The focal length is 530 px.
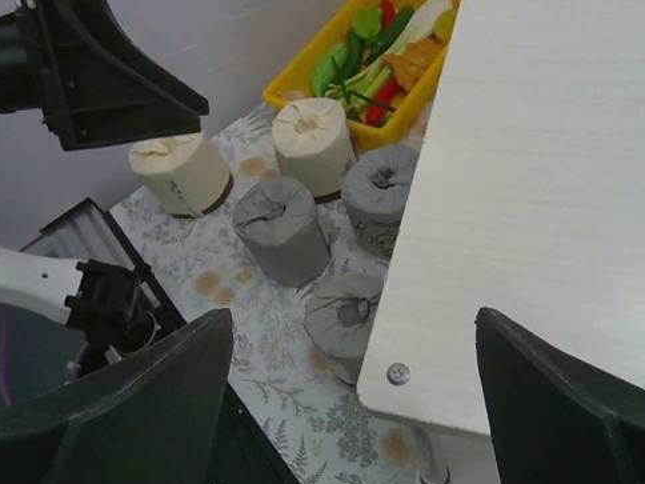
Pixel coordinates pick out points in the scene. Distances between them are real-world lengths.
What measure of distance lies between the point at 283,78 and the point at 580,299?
73.1 cm

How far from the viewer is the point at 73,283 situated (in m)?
0.61

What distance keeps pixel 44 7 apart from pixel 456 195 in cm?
26.7

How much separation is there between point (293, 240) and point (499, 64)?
339mm

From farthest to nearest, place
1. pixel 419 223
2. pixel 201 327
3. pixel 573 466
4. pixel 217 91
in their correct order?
pixel 217 91 > pixel 419 223 > pixel 201 327 > pixel 573 466

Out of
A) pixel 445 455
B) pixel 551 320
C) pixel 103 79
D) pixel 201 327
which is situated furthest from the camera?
pixel 445 455

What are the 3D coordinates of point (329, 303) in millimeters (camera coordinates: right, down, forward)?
(8, 66, 566)

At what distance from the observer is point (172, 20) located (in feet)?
2.70

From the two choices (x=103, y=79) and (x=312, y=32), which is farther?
(x=312, y=32)

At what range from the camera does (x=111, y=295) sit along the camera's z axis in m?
0.63

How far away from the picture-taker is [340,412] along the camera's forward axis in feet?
2.01

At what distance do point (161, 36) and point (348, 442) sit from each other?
2.147ft

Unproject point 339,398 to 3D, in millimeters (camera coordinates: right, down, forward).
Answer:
(20, 186, 621)

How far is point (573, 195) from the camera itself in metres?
0.29

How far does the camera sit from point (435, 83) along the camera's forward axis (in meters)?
0.85

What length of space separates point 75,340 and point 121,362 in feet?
2.44

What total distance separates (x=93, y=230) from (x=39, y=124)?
0.18 meters

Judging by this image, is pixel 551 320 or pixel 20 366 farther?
pixel 20 366

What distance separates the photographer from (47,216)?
0.90 m

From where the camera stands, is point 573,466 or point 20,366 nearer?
point 573,466

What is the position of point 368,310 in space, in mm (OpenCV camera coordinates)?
(48, 71, 544)

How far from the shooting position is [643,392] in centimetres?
8.2

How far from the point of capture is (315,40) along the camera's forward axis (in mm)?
927
